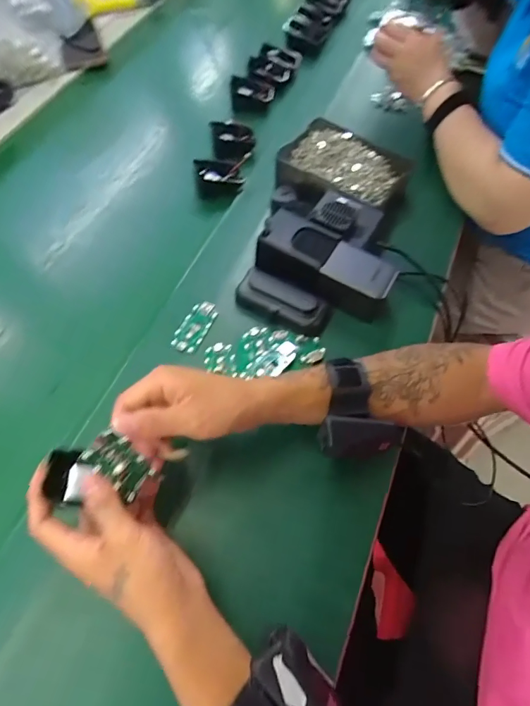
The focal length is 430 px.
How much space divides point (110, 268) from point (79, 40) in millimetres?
515

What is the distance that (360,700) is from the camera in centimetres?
47.7

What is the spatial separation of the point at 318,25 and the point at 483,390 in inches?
30.39

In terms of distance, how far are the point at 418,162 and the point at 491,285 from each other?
0.727 feet

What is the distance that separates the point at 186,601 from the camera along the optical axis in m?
0.30

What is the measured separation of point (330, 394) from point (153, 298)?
56.3 centimetres

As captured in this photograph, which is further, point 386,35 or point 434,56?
point 434,56

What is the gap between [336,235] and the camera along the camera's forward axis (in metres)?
0.49

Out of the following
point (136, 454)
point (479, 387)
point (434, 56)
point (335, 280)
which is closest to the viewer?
point (136, 454)

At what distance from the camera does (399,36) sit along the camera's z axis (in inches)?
24.37

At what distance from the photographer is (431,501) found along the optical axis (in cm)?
54.4

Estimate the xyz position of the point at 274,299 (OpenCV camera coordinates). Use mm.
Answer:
(11, -61, 483)

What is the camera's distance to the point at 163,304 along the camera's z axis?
0.86m

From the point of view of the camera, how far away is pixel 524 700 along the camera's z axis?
0.37 metres

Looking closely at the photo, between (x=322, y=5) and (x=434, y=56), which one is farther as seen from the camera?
(x=322, y=5)

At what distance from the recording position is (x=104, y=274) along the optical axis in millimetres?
797

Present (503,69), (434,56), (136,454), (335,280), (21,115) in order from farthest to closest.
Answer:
(21,115) → (434,56) → (503,69) → (335,280) → (136,454)

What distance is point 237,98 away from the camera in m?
0.72

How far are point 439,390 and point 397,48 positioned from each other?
1.760 ft

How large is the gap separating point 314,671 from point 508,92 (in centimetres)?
66.8

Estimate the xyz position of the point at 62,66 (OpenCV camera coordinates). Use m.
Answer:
(-0.370, -0.522, 0.779)

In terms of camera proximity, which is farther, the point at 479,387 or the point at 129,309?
the point at 129,309

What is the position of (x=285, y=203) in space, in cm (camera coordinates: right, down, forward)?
(2.7, -19.4, 55.4)
